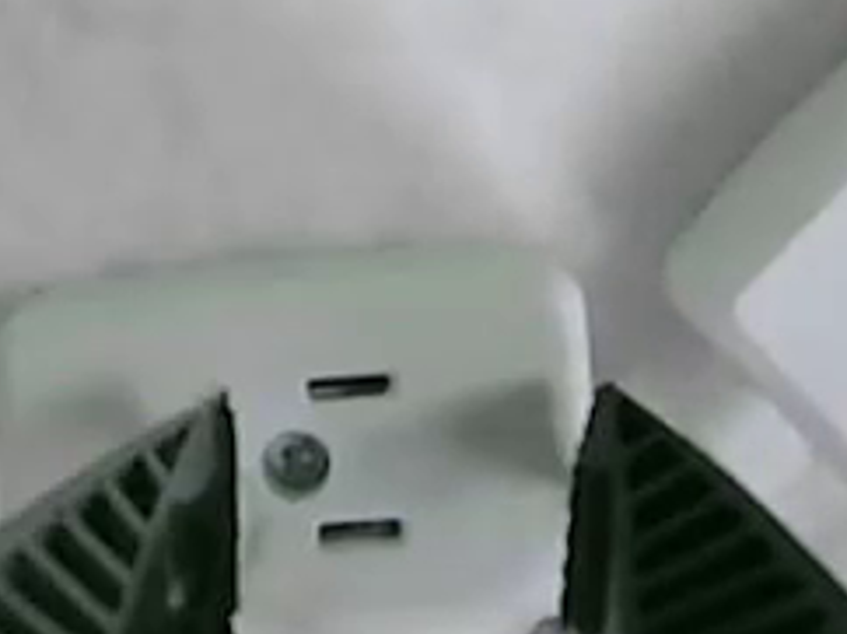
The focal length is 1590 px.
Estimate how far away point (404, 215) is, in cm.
14.1
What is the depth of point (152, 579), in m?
0.101
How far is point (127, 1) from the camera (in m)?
0.137
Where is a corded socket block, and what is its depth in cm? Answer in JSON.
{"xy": [411, 387], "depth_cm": 12.4}
